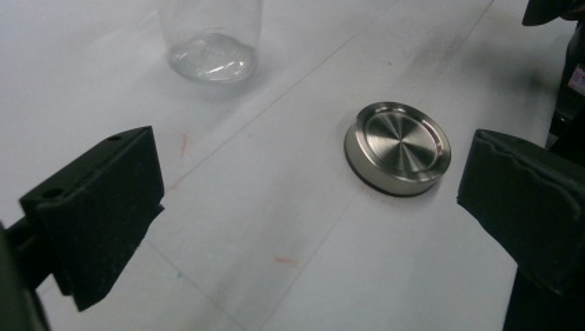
Question: distance the surface at (x=133, y=301) and the surface at (x=400, y=177)
A) 0.167 metres
B) 0.250 metres
C) 0.074 metres
D) 0.111 metres
Answer: A)

Question: Need the closer of the surface at (x=432, y=297) and the surface at (x=226, y=146) to the camera.
A) the surface at (x=226, y=146)
B) the surface at (x=432, y=297)
Answer: B)

Question: Between the surface at (x=494, y=122) and the surface at (x=432, y=297), how far is it?
A) 1.162 metres
B) 0.182 metres
C) 0.338 metres
D) 0.626 metres
Answer: B)

Question: What is the distance between the surface at (x=226, y=146) and the surface at (x=531, y=113), measured point to point?
A) 0.288 metres
B) 0.204 metres
Answer: A)

